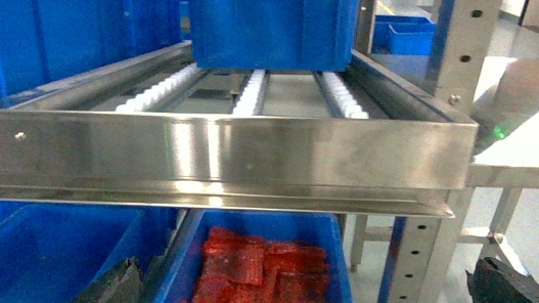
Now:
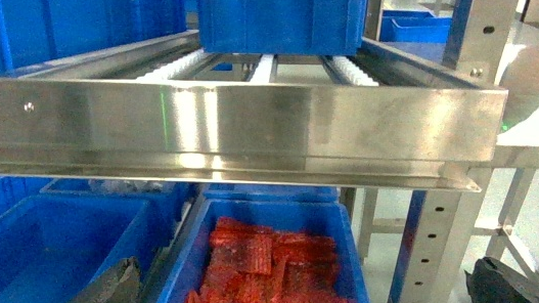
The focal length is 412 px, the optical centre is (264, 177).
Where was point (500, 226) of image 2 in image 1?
[491, 234]
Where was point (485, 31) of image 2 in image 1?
[461, 60]
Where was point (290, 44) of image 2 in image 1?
[281, 60]
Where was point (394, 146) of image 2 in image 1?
[370, 175]
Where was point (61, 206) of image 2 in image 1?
[57, 215]
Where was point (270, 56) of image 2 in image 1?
[261, 73]
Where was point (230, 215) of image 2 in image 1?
[223, 225]
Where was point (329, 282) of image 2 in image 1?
[319, 292]
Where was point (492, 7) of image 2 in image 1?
[467, 38]
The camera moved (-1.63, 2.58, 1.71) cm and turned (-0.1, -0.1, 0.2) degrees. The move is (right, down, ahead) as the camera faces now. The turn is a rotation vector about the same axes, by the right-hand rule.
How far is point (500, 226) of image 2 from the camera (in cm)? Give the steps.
In image 1: (491, 234)
Lens distortion: small
Corrected for the turn = (491, 234) rotated by (0.1, 0.1, -0.2) degrees = (492, 233)
Disparity in x = 492 - 500 = -8 px, too small to triangulate
Estimated depth: about 137.3 cm
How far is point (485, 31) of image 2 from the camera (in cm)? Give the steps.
In image 1: (461, 60)
Lens distortion: small
Corrected for the turn = (461, 60) rotated by (0.1, 0.1, -0.2) degrees = (462, 58)
Disparity in y = 58 - 31 = 27 px
Pixels from centre = 58 - 177 = -119 px
Depth = (focal length * move down - pixels from centre * move ahead) / disparity = (412 * 2.58 - (-119) * 1.71) / 27 = (1062.96 - (-203.49)) / 27 = 1266.45 / 27 = 46.9 cm
